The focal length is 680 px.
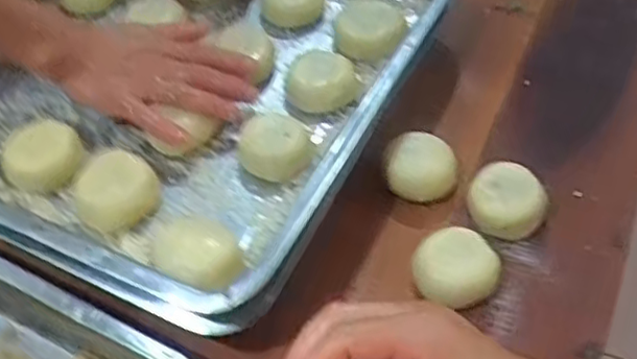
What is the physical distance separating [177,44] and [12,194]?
0.165 meters

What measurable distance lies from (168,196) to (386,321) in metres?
0.239

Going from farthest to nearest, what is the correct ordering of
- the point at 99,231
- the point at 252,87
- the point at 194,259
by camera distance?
the point at 252,87
the point at 99,231
the point at 194,259

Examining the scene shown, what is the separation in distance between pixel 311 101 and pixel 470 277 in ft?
0.620

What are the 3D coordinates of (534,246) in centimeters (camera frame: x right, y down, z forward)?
(15.2, 4.8, 48.1)

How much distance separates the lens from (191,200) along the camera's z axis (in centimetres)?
49.0

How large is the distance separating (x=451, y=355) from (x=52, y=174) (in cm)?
32.8

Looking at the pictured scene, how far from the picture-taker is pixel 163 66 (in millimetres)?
518

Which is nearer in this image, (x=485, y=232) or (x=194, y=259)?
(x=194, y=259)

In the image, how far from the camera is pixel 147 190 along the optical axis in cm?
48.8

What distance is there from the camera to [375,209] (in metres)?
0.515

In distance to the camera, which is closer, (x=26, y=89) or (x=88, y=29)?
(x=88, y=29)

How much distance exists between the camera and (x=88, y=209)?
47.7 centimetres

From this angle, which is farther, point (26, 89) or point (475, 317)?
point (26, 89)

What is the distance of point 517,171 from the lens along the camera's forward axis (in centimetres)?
48.7

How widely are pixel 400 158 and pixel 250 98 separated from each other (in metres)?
0.129

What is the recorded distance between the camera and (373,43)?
22.74 inches

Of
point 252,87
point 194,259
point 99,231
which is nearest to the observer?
point 194,259

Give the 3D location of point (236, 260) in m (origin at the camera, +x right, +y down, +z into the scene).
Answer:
(-0.052, 0.051, 0.432)

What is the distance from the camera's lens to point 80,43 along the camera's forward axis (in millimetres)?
512

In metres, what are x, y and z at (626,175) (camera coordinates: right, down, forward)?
(0.419, -0.005, 0.926)

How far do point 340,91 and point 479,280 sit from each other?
19.3 centimetres

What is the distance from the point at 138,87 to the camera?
1.687ft
